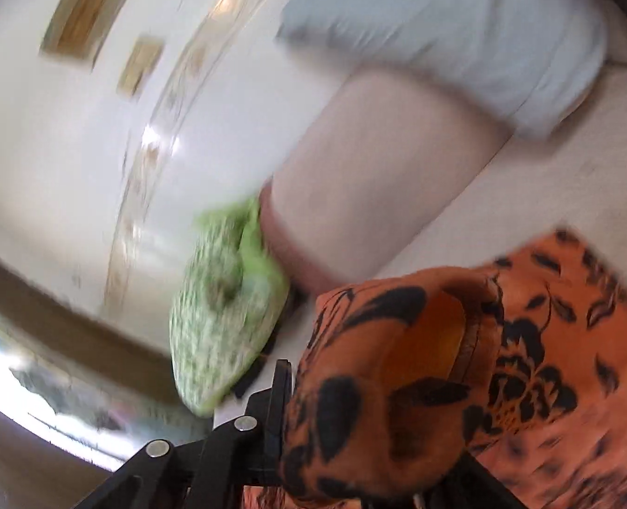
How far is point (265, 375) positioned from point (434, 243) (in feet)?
1.507

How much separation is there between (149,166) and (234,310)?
573mm

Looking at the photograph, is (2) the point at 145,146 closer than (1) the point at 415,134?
No

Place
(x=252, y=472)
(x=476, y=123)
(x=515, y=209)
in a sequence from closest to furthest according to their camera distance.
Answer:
1. (x=252, y=472)
2. (x=515, y=209)
3. (x=476, y=123)

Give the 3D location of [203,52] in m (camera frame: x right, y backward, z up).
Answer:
(-0.263, -0.561, 0.531)

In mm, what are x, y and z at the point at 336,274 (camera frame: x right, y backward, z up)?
(45, -554, -39)

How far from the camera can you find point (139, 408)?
0.885 metres

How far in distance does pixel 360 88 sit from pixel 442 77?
0.175m

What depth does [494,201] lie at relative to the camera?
339mm

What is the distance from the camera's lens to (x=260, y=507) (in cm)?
33.7

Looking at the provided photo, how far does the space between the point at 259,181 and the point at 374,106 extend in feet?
1.428

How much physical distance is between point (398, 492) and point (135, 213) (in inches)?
40.13

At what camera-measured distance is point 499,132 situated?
0.369m

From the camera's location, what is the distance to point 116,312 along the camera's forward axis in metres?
1.091

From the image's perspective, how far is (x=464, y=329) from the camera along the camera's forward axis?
6.6 cm

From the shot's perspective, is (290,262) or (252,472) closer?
(252,472)

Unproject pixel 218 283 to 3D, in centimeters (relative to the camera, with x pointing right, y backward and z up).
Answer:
(-18.5, -53.4, -5.4)

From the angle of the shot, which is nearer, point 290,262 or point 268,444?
point 268,444

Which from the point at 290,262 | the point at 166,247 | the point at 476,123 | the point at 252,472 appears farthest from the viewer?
the point at 166,247

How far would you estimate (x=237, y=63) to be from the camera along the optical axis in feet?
1.932

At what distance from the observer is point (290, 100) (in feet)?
2.148

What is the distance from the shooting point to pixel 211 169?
2.487 ft

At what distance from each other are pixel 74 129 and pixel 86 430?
109.0cm
